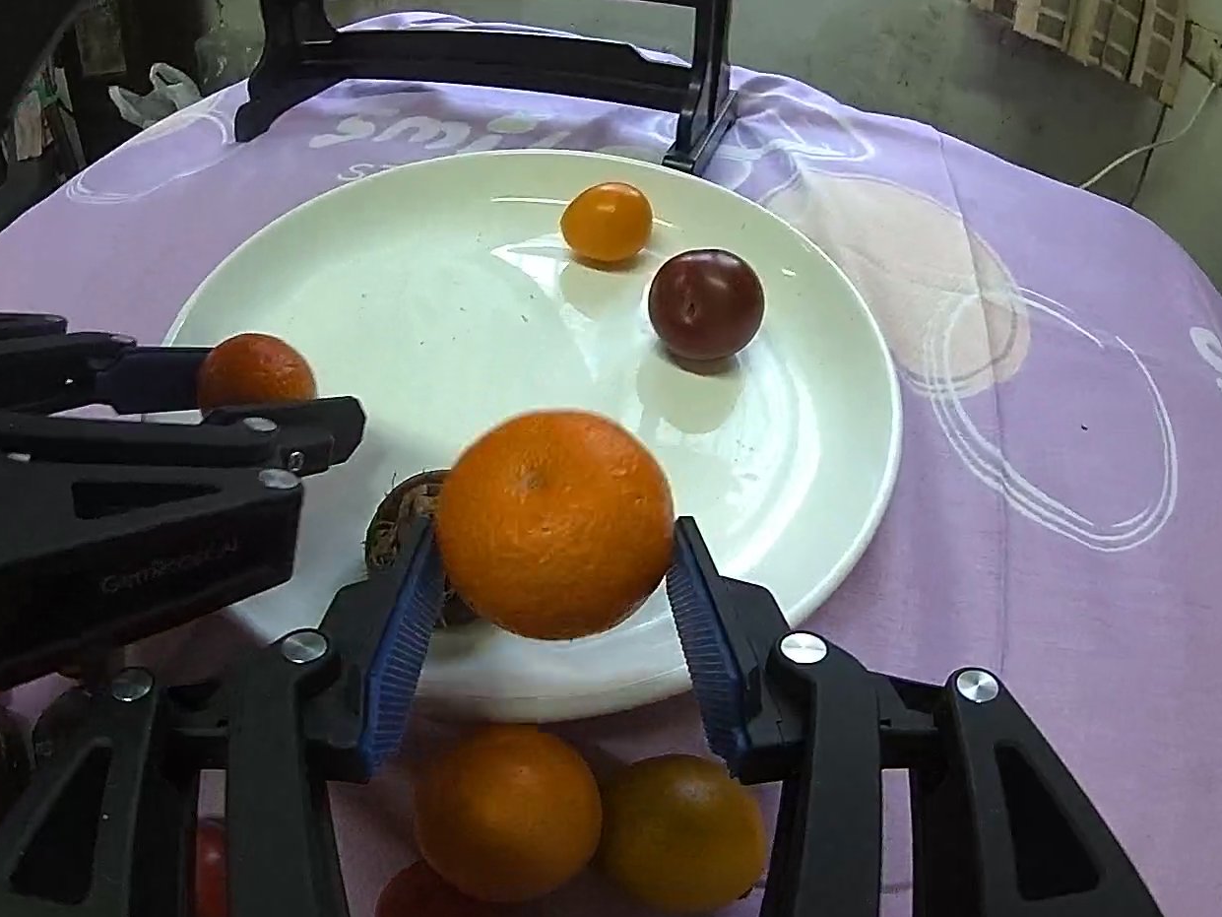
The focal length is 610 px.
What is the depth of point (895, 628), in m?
0.147
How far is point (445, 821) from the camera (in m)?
0.089
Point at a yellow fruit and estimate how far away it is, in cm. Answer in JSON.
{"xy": [681, 830], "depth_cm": 9.4}
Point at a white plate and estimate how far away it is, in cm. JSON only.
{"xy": [430, 293], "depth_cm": 25.0}
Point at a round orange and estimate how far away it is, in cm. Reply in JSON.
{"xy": [555, 510], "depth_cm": 9.9}
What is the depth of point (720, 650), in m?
0.080
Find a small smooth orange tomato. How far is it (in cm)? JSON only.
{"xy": [605, 226], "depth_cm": 24.6}
